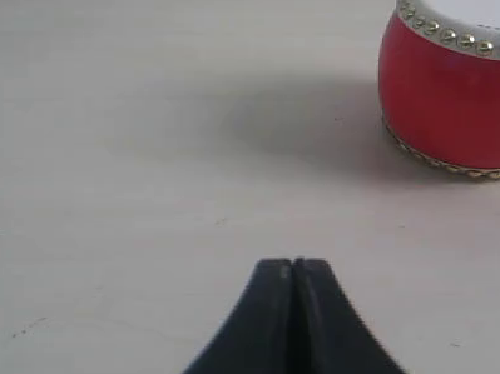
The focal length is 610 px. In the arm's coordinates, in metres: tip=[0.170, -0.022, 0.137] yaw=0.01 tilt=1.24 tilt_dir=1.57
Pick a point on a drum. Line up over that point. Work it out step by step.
Drum: pixel (483, 74)
Where the gripper would land: below the image
Offset right in the image ≈ 0.109 m
Offset up in the image ≈ 0.227 m
Image right, in the arm's axes = (cos(yaw), sin(yaw)) = (cos(0.01), sin(0.01)) = (1.000, 0.010)
Image up, in the arm's axes = (-sin(yaw), cos(yaw)) = (-0.010, 1.000)
Move = offset right × image right + offset up × image up = 0.109 × (1.000, 0.010) + 0.227 × (-0.010, 1.000) = (0.107, 0.228) m
Target = tip + move = (0.170, -0.022) + (0.107, 0.228) = (0.277, 0.206) m
Distance to move = √(0.107² + 0.228²) = 0.252 m
Lined up to begin with (within 0.02 m)? 0.252 ≥ 0.02, so no
